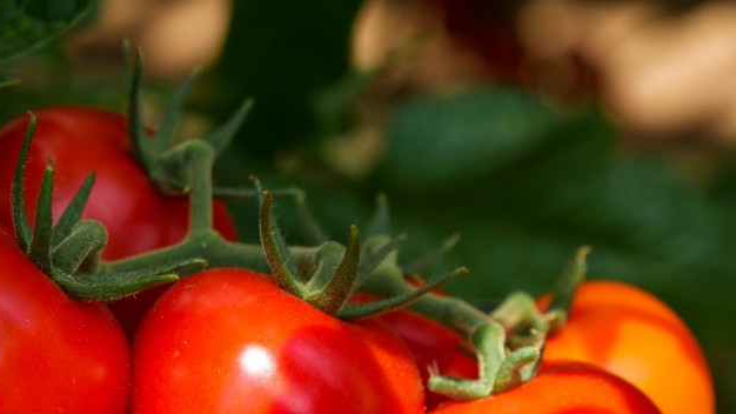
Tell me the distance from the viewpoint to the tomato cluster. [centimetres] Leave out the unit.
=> 33.3
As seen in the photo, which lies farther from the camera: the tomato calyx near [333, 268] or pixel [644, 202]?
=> pixel [644, 202]
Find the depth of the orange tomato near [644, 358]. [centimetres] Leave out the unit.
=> 39.8
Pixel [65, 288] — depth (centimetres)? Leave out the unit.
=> 33.5
